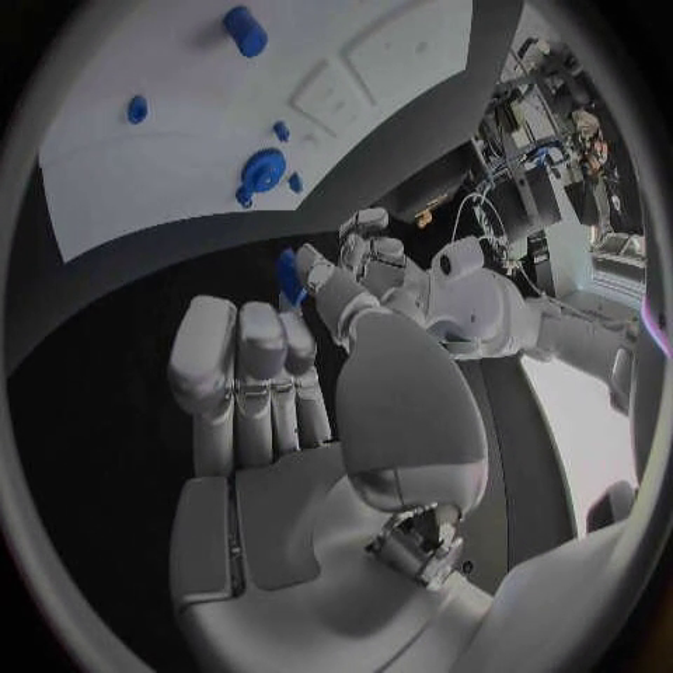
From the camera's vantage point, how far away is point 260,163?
0.176 m

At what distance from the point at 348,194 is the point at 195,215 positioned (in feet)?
1.251

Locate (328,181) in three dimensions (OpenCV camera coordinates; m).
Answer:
(-0.005, -0.253, 0.339)

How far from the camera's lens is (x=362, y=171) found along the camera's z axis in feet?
1.193

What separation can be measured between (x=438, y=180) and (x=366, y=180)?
0.904 meters

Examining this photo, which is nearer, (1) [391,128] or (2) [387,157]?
(1) [391,128]

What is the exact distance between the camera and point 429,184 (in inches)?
38.22

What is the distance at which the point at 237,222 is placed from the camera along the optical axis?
282 mm

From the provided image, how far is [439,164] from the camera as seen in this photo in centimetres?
86.2

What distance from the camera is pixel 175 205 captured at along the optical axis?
0.151 metres

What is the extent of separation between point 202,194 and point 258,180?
0.070m

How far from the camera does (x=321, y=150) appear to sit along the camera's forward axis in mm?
227

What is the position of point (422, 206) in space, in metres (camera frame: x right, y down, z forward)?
(0.682, -0.773, 1.192)

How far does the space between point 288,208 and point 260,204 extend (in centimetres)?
8.0

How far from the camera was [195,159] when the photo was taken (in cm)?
12.3

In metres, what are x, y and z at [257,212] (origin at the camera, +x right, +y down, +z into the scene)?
(-0.131, -0.176, 0.294)

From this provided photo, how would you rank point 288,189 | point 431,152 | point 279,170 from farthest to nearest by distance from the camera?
point 431,152 → point 288,189 → point 279,170

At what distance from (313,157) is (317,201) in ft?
0.547

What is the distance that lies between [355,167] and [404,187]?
0.975 m

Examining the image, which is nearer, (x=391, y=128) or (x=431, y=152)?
(x=391, y=128)

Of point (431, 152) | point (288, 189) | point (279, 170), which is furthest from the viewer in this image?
point (431, 152)

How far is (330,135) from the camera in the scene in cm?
20.4
